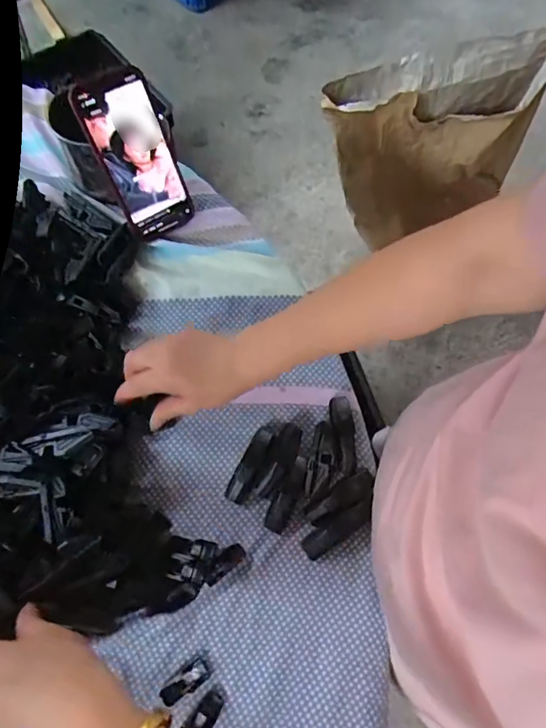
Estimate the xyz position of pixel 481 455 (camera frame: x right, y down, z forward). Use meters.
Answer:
(0.111, 0.048, 0.250)

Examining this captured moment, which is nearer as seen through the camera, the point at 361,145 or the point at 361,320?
the point at 361,320

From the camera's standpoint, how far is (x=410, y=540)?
31.2 centimetres

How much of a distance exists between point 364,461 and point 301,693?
0.672 ft

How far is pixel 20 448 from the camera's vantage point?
1.251 feet

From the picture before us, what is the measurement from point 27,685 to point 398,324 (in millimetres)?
355

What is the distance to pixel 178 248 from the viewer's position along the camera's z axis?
54.3 centimetres

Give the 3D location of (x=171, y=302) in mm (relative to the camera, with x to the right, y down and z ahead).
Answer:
(-112, -67, 517)

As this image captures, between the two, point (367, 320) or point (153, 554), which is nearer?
point (367, 320)

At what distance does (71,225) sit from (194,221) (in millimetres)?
139

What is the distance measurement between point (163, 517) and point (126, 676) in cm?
12.6

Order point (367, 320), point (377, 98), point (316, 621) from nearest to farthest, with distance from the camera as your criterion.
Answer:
point (367, 320)
point (316, 621)
point (377, 98)

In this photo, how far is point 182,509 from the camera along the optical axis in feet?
1.440

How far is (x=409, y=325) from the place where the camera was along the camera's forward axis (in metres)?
0.365

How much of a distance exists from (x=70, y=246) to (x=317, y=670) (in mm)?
472

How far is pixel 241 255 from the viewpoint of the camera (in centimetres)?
53.2

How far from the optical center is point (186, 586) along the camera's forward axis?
1.350ft

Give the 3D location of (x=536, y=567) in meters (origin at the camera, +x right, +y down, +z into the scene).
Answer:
(0.106, 0.081, 0.188)

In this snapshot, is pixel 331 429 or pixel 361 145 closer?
pixel 331 429

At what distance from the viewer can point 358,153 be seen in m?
1.082

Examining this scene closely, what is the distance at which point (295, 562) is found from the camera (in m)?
0.427

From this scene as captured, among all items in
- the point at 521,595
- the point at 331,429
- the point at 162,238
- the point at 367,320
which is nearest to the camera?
the point at 521,595

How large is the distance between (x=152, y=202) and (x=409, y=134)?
0.756 metres
